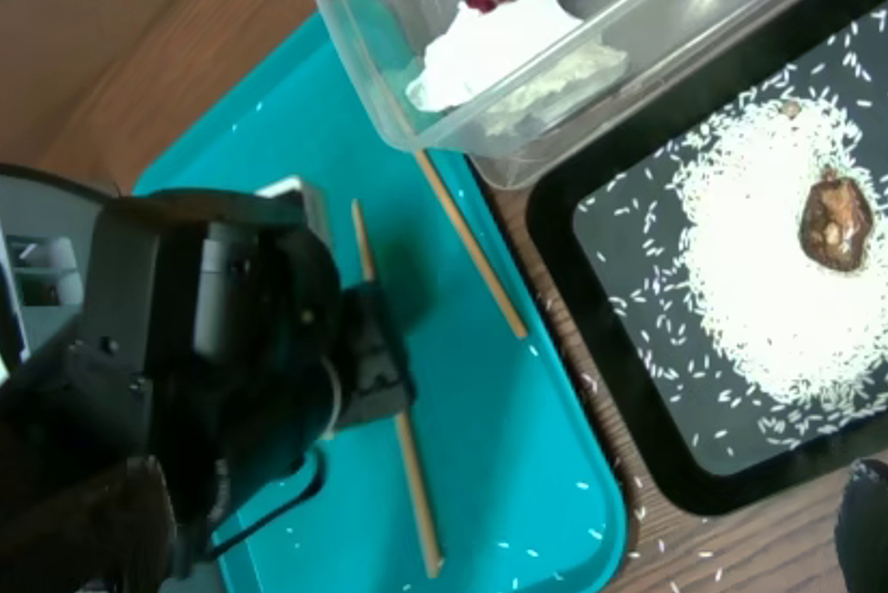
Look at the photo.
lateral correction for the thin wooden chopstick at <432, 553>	left
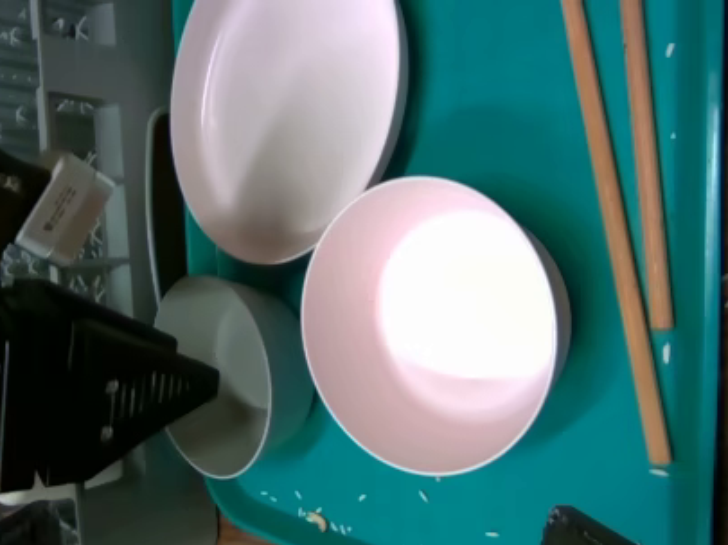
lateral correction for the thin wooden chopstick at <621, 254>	right
